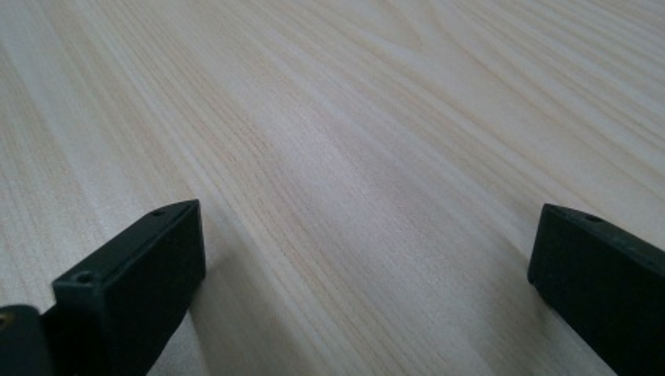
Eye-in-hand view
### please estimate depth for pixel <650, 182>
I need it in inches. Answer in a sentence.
The z-distance from the camera to pixel <650, 182> is 4.3 inches.

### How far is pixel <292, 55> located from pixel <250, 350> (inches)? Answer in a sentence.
From pixel <292, 55> to pixel <250, 350> it is 4.3 inches.

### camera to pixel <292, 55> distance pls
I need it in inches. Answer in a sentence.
In camera coordinates, pixel <292, 55> has a depth of 5.4 inches.

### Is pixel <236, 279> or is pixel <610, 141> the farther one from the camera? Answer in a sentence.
Seen from the camera, of pixel <236, 279> and pixel <610, 141> the further one is pixel <610, 141>.

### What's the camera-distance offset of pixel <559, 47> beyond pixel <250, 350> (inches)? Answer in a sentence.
Relative to the camera, pixel <559, 47> is deeper than pixel <250, 350> by 2.0 inches.

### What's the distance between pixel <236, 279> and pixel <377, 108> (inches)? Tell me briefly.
Straight-line distance, pixel <236, 279> to pixel <377, 108>: 3.0 inches.

